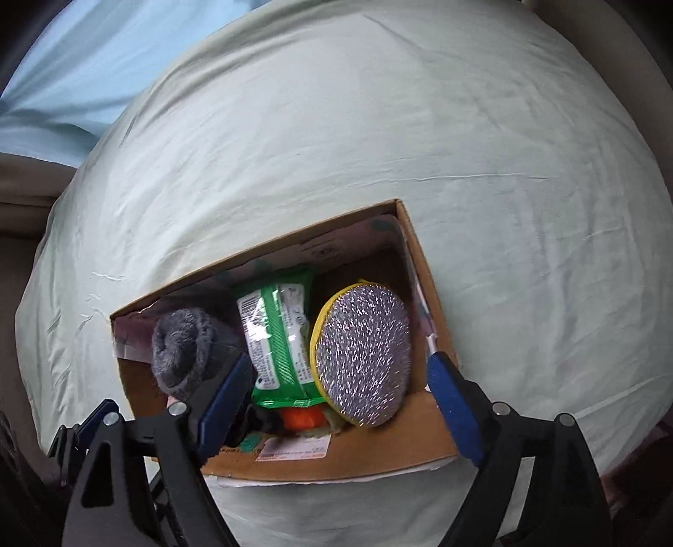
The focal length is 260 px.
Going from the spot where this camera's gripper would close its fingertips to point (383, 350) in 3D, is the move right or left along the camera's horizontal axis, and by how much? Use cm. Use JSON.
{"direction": "right", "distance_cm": 3.1}

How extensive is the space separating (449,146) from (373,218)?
15.0 cm

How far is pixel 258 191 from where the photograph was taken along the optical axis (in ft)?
0.869

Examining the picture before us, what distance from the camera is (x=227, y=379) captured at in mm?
92

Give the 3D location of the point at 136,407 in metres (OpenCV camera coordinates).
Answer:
(-0.218, 0.133, 0.195)

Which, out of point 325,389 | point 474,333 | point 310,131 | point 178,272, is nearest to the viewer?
point 325,389

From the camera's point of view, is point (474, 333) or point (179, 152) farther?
point (179, 152)

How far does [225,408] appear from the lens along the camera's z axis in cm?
8.4

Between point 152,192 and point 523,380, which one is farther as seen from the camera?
point 152,192

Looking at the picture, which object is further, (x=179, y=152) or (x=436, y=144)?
(x=179, y=152)

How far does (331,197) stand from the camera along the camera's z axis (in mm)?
244

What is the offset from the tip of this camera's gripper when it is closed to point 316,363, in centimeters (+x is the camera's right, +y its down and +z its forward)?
(-1.4, 1.3, 3.2)

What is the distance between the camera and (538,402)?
180 millimetres

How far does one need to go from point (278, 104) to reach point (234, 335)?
0.278 metres

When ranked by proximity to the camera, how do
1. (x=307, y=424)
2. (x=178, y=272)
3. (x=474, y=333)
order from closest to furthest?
(x=307, y=424)
(x=474, y=333)
(x=178, y=272)

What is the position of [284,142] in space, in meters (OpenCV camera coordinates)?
(-0.059, -0.164, 0.260)

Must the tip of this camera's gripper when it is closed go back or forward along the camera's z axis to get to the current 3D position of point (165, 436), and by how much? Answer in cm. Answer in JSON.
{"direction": "back", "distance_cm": 7.2}

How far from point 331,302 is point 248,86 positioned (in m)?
0.341

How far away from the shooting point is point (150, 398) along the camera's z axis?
217mm

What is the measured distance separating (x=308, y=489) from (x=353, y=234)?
0.930ft

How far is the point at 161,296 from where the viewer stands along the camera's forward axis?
189 mm

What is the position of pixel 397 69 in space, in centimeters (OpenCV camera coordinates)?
(7.5, -26.6, 22.8)

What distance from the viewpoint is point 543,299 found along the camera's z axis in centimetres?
18.7

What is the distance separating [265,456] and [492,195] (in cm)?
30.9

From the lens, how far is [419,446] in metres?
0.139

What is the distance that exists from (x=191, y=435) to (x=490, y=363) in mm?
232

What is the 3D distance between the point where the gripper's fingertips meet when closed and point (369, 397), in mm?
54
